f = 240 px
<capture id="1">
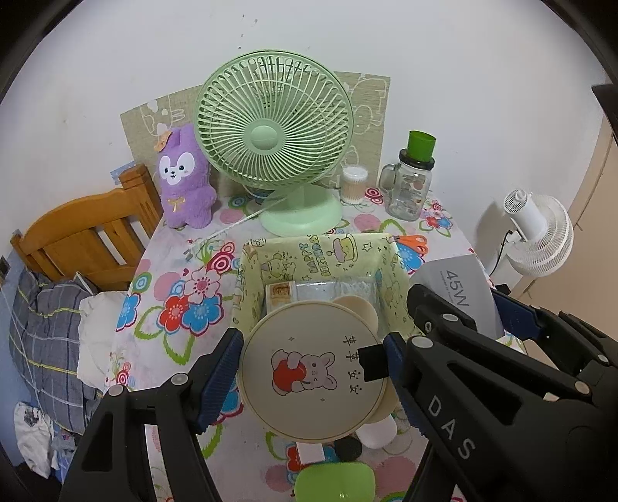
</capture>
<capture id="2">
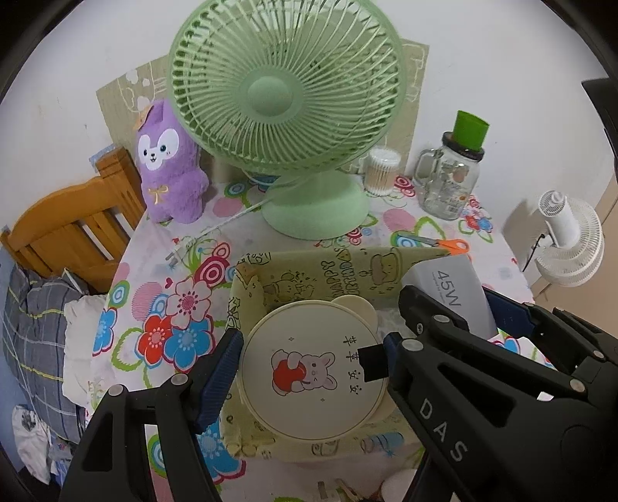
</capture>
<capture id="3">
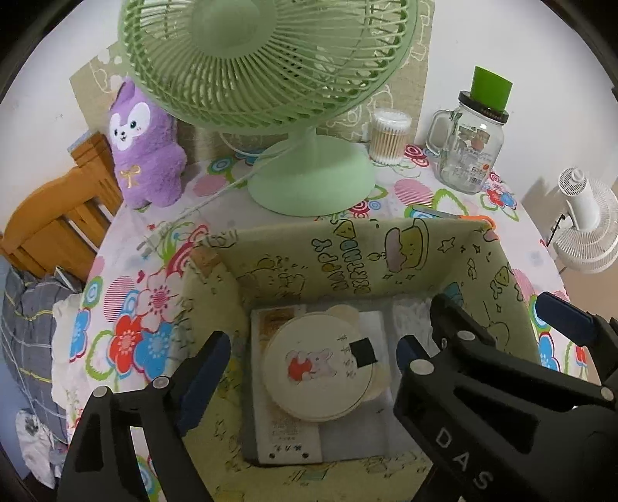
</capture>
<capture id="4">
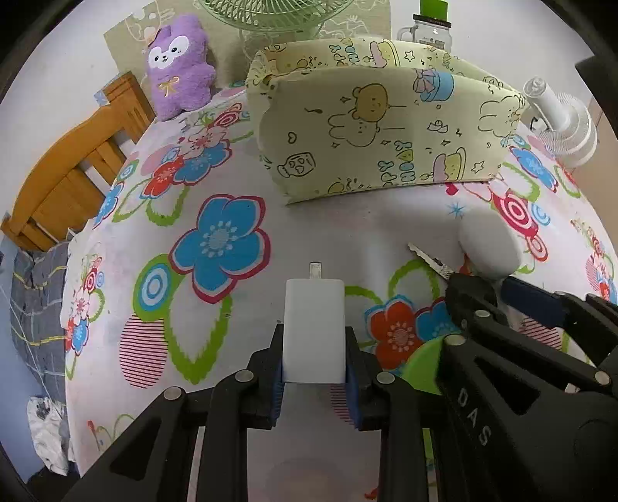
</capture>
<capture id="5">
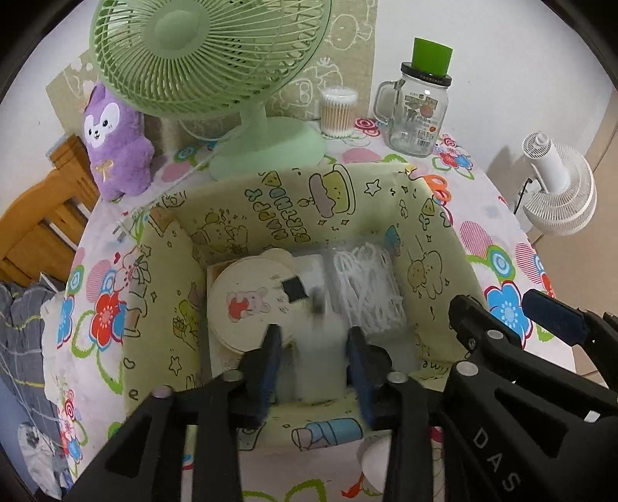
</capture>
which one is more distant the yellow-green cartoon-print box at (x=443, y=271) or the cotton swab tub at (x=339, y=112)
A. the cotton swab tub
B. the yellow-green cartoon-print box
A
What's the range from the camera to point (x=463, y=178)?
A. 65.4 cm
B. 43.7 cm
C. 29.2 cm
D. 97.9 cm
C
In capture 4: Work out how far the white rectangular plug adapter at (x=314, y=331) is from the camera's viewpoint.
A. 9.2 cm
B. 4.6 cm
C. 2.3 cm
A
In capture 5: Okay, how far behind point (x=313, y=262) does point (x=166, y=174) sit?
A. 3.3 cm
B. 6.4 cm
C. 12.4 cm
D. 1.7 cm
C
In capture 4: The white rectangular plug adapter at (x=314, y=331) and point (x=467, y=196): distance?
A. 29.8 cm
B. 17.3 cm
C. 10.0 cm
B
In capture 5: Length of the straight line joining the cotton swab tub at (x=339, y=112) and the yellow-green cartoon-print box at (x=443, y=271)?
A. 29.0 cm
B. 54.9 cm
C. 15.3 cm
A
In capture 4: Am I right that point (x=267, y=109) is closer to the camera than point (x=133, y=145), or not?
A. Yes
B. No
A
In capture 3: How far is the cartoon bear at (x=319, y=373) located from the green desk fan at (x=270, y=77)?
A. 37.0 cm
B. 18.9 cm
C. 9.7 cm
B
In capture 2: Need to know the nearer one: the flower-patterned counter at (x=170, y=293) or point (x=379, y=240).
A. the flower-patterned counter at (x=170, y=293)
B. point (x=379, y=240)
A
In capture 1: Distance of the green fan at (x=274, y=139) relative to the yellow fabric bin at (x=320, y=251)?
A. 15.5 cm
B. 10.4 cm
A
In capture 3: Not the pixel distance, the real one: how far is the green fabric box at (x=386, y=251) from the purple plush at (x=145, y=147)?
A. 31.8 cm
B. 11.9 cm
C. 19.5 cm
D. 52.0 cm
A
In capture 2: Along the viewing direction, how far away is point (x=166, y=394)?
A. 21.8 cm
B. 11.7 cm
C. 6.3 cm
C
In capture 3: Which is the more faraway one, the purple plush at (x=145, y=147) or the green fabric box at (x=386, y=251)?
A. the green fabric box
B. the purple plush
B
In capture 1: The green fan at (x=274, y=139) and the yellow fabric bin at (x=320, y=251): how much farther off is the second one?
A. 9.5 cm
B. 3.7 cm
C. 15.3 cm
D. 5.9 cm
D
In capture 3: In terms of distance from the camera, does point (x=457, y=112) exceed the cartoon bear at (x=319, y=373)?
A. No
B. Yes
B
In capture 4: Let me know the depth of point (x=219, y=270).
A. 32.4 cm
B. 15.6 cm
B
